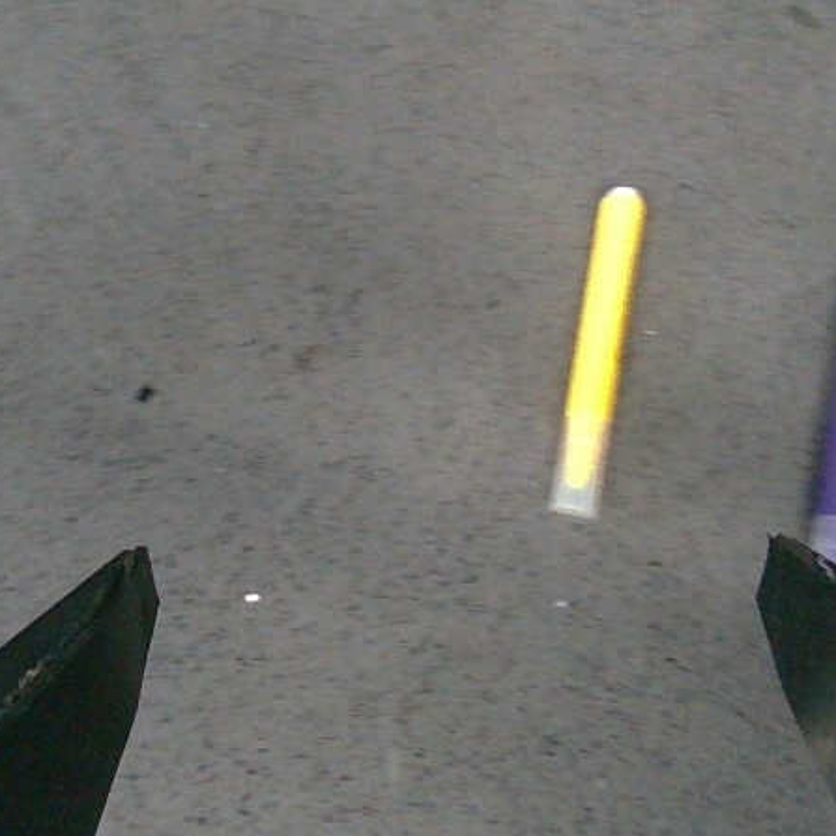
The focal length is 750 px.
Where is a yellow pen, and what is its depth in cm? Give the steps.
Location: (621, 212)
Opposite edges: (573, 513), (625, 188)
Size in pixels = sqrt((625 - 573)^2 + (513 - 188)^2) = 329 px
Physical size: about 11.9 cm
Distance from the camera = focal length * physical size / size in pixels = 750 * 11.9 / 329 = 27.1 cm
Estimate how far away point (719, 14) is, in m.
0.29
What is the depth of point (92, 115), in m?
0.28
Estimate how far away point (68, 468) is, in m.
0.25
